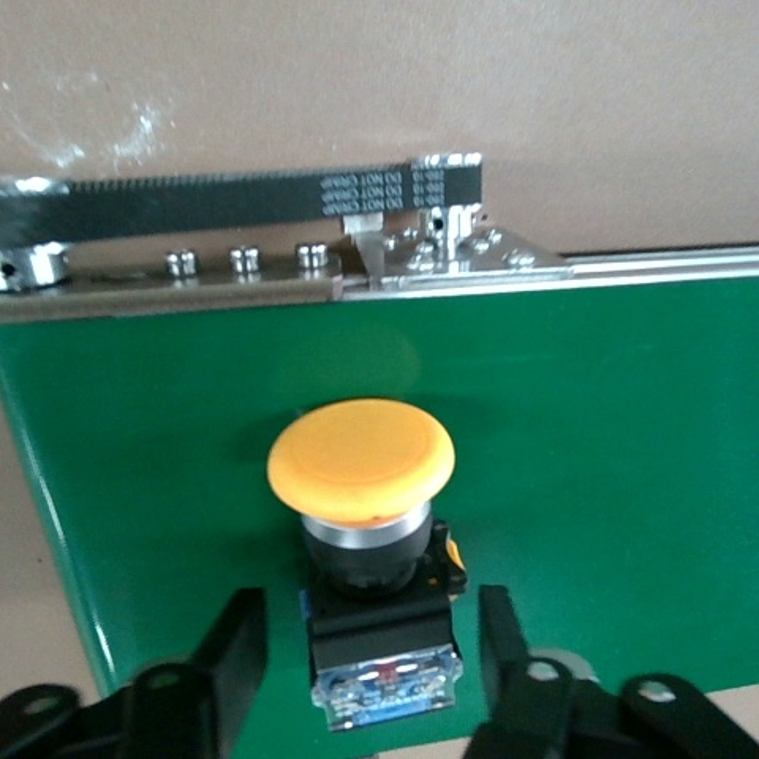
If a person looks straight into the lens, is the conveyor belt at pixel (660, 459) on their left side relative to the orange-capped button at pixel (362, 475)?
A. yes
B. no
A

A box must be placed so both the orange-capped button at pixel (362, 475) and the conveyor belt at pixel (660, 459) are to its right in the image. Which one should it sit just beside, the orange-capped button at pixel (362, 475) or the conveyor belt at pixel (660, 459)?
A. the conveyor belt
B. the orange-capped button
B

